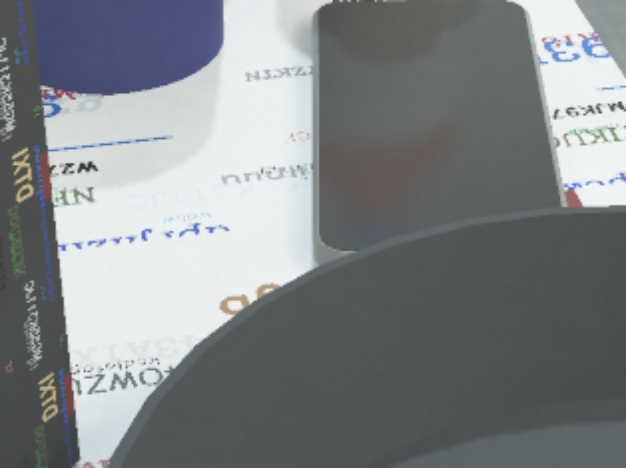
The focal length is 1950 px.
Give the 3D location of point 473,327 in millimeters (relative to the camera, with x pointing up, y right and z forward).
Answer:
(-23, 40, 485)

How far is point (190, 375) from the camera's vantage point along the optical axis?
43.8 centimetres

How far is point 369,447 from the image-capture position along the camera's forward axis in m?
0.47

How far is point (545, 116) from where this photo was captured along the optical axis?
0.60 metres

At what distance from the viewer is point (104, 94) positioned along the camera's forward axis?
628 millimetres

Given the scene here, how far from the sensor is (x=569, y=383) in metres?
0.49

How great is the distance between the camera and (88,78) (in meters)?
0.62

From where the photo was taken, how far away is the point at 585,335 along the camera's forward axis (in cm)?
48.9

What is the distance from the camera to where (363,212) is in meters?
0.56

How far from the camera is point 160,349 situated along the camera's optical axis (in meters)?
0.52
